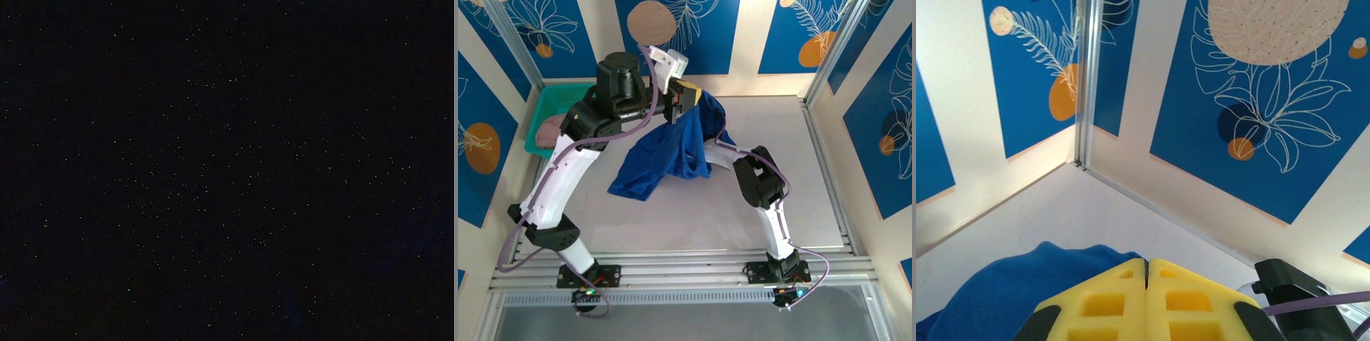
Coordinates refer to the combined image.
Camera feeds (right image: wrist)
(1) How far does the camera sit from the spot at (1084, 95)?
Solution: It's about 80.4 centimetres away.
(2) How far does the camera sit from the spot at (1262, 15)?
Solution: It's about 52.0 centimetres away.
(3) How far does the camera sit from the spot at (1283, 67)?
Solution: It's about 54.2 centimetres away.
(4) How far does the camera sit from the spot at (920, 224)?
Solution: It's about 55.9 centimetres away.
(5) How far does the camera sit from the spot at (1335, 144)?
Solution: It's about 55.6 centimetres away.
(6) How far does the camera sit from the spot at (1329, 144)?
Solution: It's about 56.2 centimetres away.
